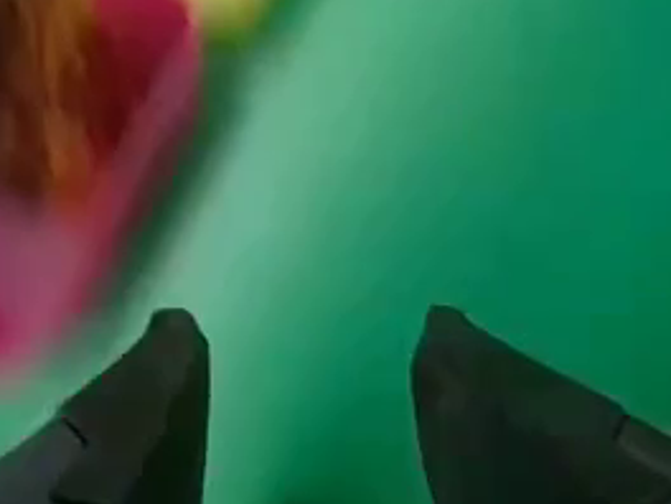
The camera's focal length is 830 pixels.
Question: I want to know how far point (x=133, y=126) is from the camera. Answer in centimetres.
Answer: Around 21.8 cm.

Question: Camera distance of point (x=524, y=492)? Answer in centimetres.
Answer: The depth is 7.7 cm.

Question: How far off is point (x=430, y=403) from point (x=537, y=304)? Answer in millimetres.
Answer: Close to 190 mm.

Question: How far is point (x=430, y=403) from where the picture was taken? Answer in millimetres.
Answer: 100 mm, roughly.

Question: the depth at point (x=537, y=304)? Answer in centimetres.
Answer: It's about 28.2 cm away.

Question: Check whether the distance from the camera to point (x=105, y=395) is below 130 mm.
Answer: yes

